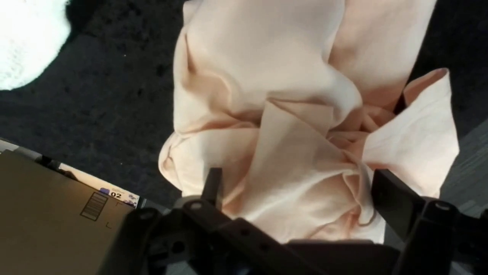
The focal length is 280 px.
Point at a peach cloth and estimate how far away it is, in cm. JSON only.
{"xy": [289, 134], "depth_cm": 15.8}
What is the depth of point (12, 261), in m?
0.496
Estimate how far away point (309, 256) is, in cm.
8.9
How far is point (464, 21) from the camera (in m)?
0.188
